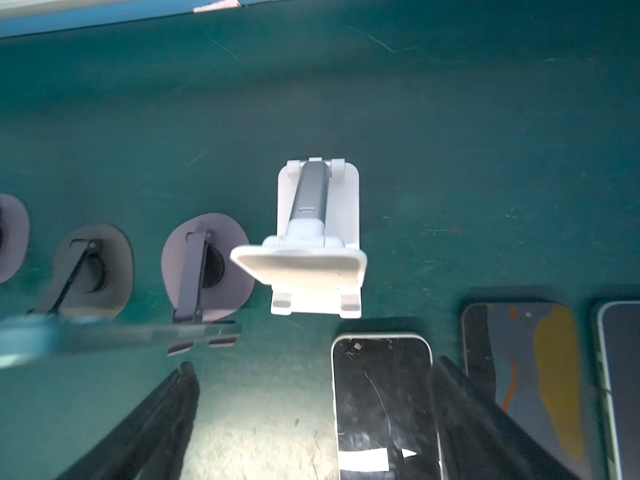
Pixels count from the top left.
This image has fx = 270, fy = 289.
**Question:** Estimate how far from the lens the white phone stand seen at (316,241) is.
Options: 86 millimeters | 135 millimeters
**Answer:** 135 millimeters

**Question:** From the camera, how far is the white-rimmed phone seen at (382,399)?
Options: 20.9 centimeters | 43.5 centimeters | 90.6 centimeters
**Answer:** 20.9 centimeters

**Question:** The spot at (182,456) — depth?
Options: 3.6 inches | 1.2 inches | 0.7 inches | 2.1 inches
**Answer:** 3.6 inches

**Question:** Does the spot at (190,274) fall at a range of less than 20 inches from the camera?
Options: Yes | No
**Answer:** Yes

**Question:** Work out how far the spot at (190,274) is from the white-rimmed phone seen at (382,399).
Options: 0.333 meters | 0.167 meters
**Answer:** 0.167 meters

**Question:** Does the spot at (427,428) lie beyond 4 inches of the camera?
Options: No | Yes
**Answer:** Yes

